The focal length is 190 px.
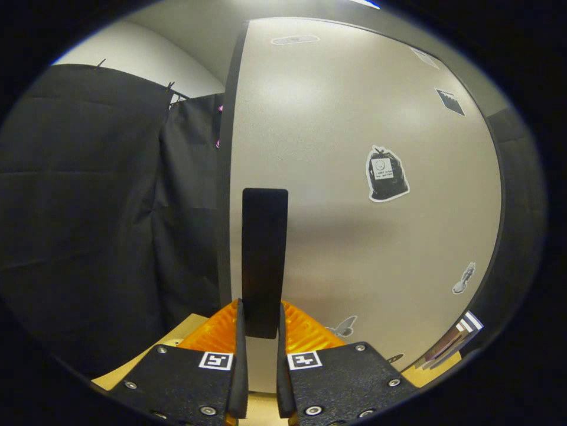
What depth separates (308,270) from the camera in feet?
0.524

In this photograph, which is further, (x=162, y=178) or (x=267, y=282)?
(x=162, y=178)

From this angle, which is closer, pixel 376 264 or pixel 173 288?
pixel 376 264

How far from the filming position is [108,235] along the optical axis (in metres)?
0.713

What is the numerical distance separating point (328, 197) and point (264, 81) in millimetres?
144

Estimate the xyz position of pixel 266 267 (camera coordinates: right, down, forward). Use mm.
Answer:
(-10, 40, 120)

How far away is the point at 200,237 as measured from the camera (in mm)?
948

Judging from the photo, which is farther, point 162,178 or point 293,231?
point 162,178

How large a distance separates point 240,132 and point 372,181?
122 mm

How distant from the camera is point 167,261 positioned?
964 mm

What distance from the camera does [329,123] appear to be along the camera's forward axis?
0.147 metres

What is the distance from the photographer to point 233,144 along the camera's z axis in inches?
6.13

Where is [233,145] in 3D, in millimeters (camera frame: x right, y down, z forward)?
(-43, -68, 156)

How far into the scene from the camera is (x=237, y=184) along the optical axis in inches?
6.21

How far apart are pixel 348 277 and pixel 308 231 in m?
0.062

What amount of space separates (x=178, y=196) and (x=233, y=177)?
99.7 centimetres

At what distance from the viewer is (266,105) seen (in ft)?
0.492

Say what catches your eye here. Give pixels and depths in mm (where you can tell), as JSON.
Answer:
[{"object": "spoon-like sticker", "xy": [463, 280]}, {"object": "light wooden tabletop", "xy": [129, 369]}, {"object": "small butterfly sticker", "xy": [343, 326], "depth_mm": 164}, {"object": "cabinet door", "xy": [354, 148], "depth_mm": 146}, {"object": "black bag-shaped sticker", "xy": [386, 175], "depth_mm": 145}]
